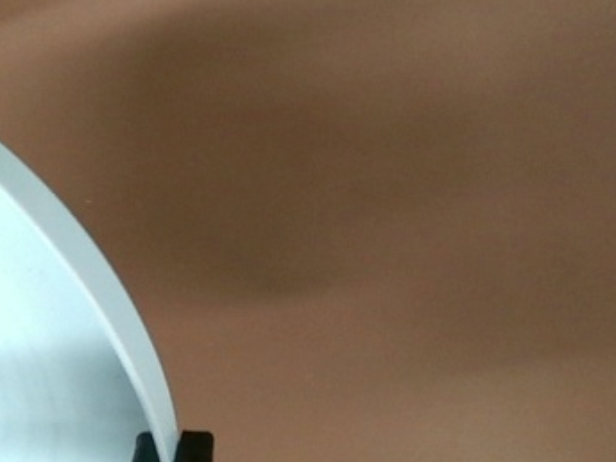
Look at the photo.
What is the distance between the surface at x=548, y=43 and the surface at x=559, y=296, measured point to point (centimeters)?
16.6
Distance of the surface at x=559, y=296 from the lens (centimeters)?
47.2
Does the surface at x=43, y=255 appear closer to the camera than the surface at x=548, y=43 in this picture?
yes
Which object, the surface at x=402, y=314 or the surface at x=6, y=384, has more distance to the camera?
surface at x=402, y=314
